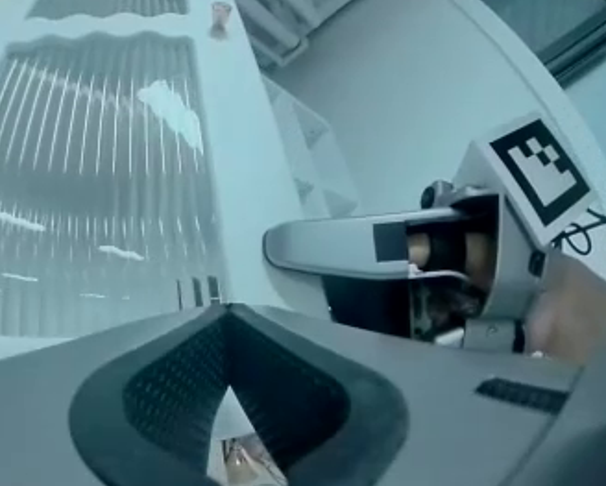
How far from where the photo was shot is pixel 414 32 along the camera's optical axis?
3.574ft

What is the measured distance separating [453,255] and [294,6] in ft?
4.36

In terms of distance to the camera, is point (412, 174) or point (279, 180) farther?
point (412, 174)

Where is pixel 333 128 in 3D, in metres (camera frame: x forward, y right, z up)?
(1.333, 0.171, 0.557)

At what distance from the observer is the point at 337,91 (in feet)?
4.31

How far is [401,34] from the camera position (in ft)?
3.68

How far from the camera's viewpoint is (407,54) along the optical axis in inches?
44.12

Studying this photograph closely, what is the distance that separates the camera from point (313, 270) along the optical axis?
0.15 meters

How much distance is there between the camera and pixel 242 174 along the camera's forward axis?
0.17 m

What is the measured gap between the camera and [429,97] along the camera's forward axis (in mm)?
1089

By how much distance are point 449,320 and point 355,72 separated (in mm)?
1402

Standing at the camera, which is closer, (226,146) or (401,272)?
(401,272)

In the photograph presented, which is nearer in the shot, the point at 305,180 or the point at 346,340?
the point at 346,340

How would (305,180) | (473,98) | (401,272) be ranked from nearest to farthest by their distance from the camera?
1. (401,272)
2. (305,180)
3. (473,98)

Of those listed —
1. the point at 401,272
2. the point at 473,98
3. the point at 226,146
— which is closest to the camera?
the point at 401,272

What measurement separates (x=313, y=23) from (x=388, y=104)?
534 mm

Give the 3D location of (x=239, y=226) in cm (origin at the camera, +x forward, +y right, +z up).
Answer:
(15.9, -3.6, 0.9)

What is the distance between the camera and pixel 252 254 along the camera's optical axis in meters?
0.16

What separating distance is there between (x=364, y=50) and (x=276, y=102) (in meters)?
0.84

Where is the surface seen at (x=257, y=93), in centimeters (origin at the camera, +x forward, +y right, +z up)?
(18.8, -3.0, 11.2)

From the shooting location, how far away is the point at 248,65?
19.1cm

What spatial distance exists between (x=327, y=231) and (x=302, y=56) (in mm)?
1665

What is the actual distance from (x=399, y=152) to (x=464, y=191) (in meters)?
1.15
